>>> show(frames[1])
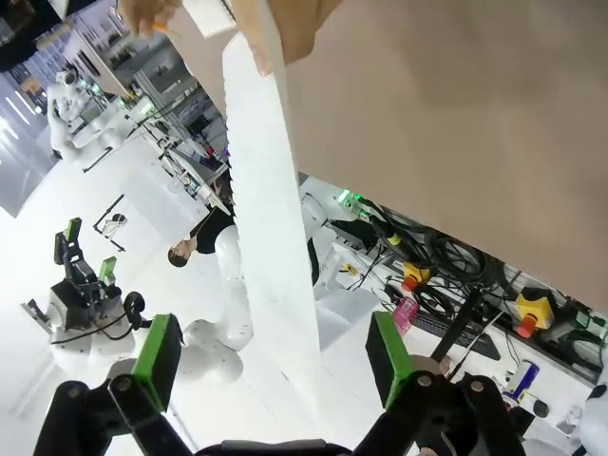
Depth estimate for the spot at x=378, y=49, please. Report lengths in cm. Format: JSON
{"answer_cm": 30.4}
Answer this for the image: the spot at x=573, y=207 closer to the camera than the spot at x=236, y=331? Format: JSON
{"answer": true}
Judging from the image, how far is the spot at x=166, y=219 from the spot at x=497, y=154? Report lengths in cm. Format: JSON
{"answer_cm": 240.8}
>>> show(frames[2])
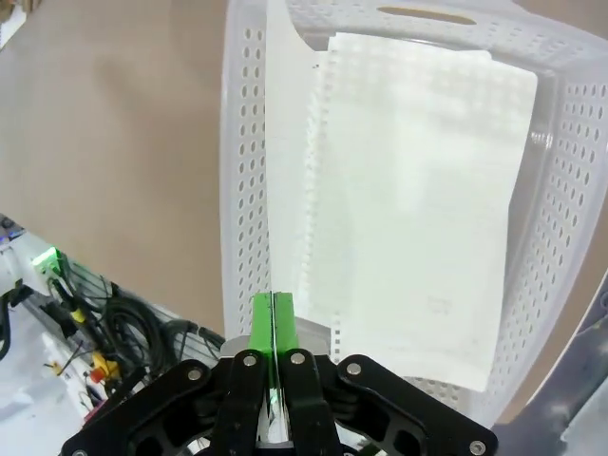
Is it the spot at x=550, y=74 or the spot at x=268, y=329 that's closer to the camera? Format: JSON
{"answer": "spot at x=268, y=329"}
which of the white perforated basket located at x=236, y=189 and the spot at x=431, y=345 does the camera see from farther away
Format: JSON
{"answer": "spot at x=431, y=345"}
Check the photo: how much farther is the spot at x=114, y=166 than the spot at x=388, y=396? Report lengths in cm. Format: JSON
{"answer_cm": 25.7}
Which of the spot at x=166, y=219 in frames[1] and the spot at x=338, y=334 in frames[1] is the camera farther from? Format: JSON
{"answer": "spot at x=166, y=219 in frames[1]"}
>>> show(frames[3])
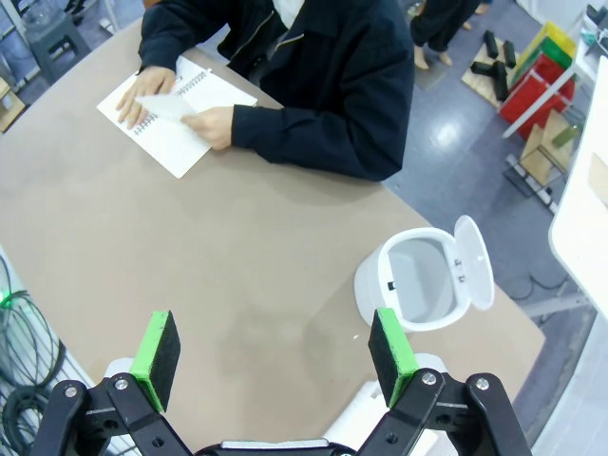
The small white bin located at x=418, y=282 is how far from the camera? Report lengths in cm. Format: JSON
{"answer_cm": 55.6}
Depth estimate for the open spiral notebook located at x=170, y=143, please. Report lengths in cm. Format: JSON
{"answer_cm": 58.7}
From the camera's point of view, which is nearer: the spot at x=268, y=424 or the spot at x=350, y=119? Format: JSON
{"answer": "spot at x=268, y=424"}
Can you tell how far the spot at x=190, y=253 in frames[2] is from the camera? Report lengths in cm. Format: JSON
{"answer_cm": 34.3}
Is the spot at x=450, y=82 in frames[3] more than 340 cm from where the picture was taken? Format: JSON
{"answer": false}
